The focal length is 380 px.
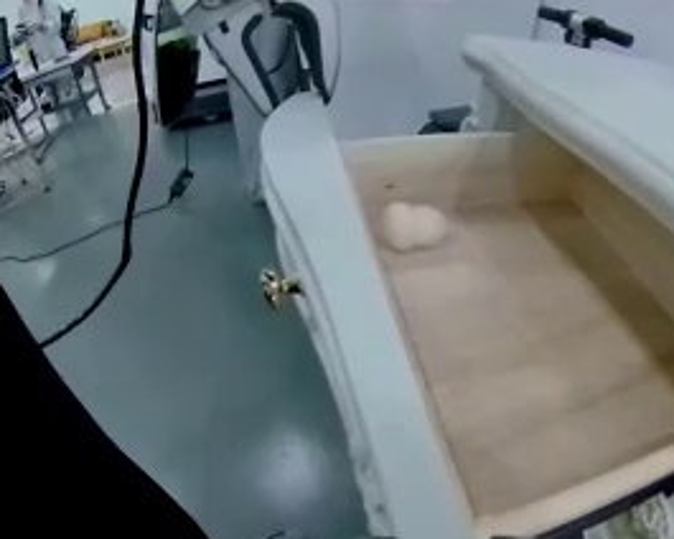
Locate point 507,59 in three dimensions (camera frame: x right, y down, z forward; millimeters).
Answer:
(144, -201, 320)

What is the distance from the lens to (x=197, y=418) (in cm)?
96.6

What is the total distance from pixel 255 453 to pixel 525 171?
0.839 m

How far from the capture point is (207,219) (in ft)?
5.250

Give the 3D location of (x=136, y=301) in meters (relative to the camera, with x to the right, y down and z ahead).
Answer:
(-0.694, 0.089, 1.327)

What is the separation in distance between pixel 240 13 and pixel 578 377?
0.381 meters

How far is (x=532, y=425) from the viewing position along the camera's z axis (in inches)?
7.84

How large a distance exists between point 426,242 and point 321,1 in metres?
0.223

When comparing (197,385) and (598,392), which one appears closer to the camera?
(598,392)

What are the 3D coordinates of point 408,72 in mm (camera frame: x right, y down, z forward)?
(155, -497, 930)

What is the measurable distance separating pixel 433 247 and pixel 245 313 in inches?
37.56

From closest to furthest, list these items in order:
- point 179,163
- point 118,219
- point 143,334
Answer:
1. point 143,334
2. point 118,219
3. point 179,163

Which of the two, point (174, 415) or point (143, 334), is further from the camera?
point (143, 334)

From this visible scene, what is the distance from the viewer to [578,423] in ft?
0.635

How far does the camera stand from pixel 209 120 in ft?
7.671

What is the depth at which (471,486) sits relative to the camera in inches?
6.87

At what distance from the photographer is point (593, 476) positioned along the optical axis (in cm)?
16.6

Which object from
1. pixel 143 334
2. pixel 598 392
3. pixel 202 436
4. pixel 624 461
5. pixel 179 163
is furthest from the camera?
pixel 179 163

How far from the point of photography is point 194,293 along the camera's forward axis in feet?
4.281

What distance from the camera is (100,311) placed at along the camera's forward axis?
132.8 cm

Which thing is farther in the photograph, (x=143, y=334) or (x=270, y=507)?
(x=143, y=334)

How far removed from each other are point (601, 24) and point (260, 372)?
1119mm

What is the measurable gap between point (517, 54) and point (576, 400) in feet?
1.100
